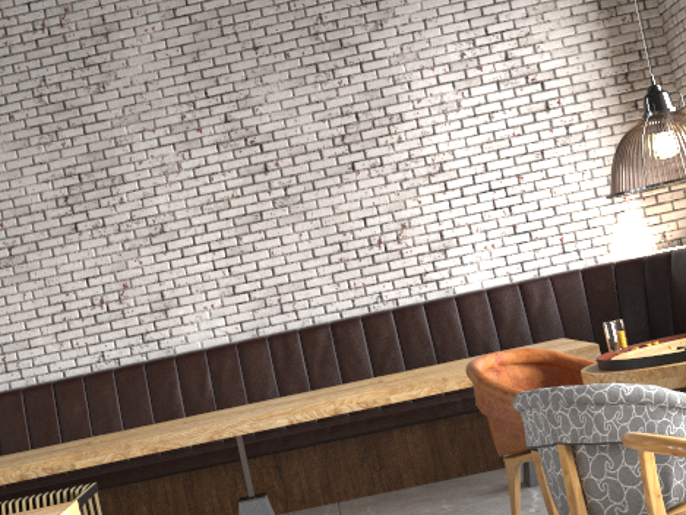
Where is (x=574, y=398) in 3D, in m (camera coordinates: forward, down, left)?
(4.01, 0.43, -0.70)

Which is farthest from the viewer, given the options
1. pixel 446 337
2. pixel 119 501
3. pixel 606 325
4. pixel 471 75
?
pixel 471 75

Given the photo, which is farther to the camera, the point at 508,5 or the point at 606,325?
the point at 508,5

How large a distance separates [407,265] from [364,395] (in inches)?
93.5

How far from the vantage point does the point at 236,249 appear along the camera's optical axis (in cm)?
940

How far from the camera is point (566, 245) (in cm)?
945

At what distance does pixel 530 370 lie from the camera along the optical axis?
6123 millimetres

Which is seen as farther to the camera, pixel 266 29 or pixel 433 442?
pixel 266 29

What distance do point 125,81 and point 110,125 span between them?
1.10ft

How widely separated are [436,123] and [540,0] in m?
1.15

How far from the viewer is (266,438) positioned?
8.37m

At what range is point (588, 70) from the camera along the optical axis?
9.50 m

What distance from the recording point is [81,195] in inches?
369

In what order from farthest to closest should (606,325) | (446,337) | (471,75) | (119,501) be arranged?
(471,75) → (446,337) → (119,501) → (606,325)

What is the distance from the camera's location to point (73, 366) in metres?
9.33

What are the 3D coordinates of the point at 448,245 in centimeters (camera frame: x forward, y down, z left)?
(943, -9, -75)

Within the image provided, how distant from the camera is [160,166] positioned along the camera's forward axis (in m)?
9.40

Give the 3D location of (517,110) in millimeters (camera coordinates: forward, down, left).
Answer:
(9478, -1053, -1242)

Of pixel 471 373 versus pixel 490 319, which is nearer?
pixel 471 373

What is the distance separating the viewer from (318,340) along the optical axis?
8.91 m

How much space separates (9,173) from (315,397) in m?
3.22

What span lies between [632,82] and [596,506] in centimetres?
594

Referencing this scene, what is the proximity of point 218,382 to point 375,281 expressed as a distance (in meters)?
1.40
